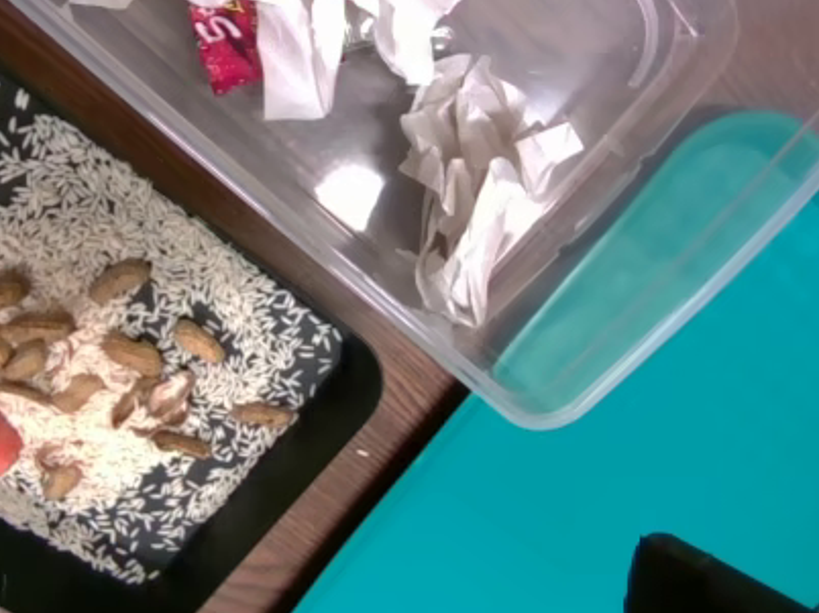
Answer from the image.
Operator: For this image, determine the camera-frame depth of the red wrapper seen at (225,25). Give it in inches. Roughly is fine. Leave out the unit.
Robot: 9
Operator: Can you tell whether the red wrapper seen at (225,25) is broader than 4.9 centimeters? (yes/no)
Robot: No.
